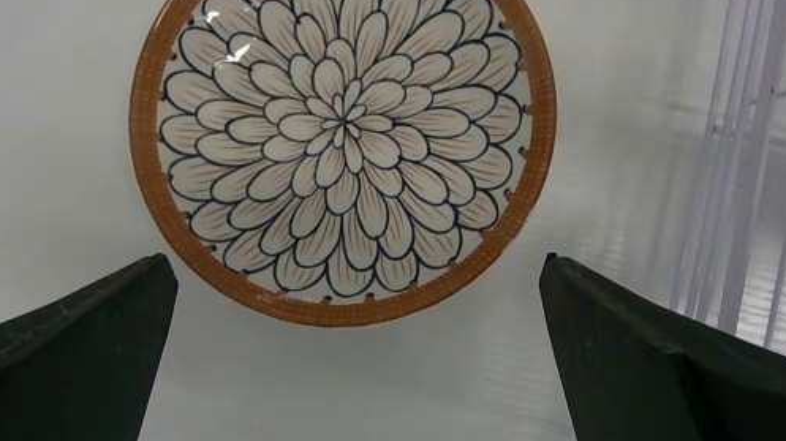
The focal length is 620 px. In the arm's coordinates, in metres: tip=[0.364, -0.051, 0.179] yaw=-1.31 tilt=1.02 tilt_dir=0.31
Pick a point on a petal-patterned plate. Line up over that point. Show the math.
Petal-patterned plate: pixel (342, 100)
Spot straight below the gripper: (389, 276)
Error right in the image ~ -0.025 m
Error up in the image ~ 0.090 m
Image right, in the arm's axes = (cos(yaw), sin(yaw)) = (cos(-1.31), sin(-1.31)) = (0.258, -0.966)
Image up, in the arm's axes = (-sin(yaw), cos(yaw)) = (0.966, 0.258)
Move = error right * image right + error up * image up = -0.025 * (0.258, -0.966) + 0.090 * (0.966, 0.258) = (0.080, 0.047) m
New position = tip + move = (0.364, -0.051) + (0.080, 0.047) = (0.444, -0.004) m
Length of the move = sqrt(0.080**2 + 0.047**2) = 0.093 m
Lined up to begin with (within 0.02 m)? 0.093 >= 0.02, so no
